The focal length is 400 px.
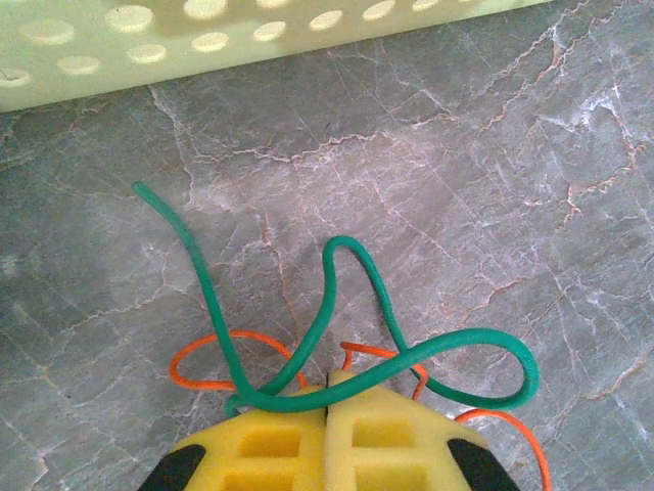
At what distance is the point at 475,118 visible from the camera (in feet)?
0.445

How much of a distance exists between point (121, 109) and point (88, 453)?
0.098 meters

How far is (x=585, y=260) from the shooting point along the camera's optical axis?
0.474 feet

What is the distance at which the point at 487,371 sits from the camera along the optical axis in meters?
0.137

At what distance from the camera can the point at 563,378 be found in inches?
5.62

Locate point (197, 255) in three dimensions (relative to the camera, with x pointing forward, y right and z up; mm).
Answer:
(118, -36, -3)

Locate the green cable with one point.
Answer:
(347, 243)

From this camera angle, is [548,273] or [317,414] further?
[548,273]

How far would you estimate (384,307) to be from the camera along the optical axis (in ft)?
0.421

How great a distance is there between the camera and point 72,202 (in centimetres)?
11.1

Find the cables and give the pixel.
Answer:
[480,339]

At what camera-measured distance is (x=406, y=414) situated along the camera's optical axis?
2.68 inches

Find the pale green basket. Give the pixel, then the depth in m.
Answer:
(205,42), 0.094 m

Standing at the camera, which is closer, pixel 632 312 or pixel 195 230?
pixel 195 230

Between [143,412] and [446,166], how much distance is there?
12.0 centimetres

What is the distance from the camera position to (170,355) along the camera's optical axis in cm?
11.6

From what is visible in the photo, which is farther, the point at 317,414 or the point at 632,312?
the point at 632,312

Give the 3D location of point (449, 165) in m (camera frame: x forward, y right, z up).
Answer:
(0.134, 0.042, 0.027)

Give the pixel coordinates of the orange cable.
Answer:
[251, 333]

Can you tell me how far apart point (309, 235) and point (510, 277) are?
0.072 metres

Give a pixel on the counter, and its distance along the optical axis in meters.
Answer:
(492,153), 0.137 meters

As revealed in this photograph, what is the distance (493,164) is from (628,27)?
7.7 cm
